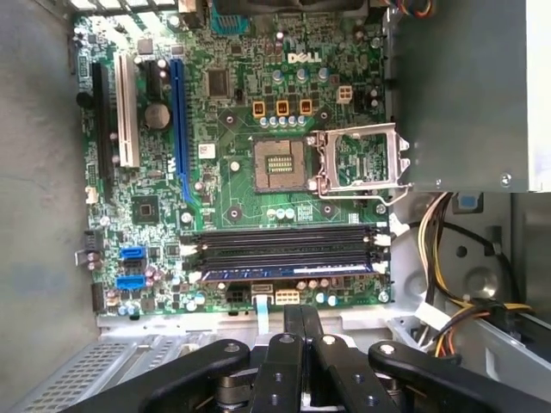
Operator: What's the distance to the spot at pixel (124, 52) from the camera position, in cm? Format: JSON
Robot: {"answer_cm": 26.8}
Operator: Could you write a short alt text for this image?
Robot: A black gripper in front of a green Dell motherboard inside an open computer case.
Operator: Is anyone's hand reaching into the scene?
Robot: No, no hand is visible.
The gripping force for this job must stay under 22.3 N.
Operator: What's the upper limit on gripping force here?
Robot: 22.3 N
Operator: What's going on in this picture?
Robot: A wrist or hand-held camera looks into an opened desktop computer, showing a green circuit board with its processor socket latch swung open, some loose cables on the right and a black gripper at the bottom.
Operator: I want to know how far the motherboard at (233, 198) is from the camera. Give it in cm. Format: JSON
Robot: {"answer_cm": 27.5}
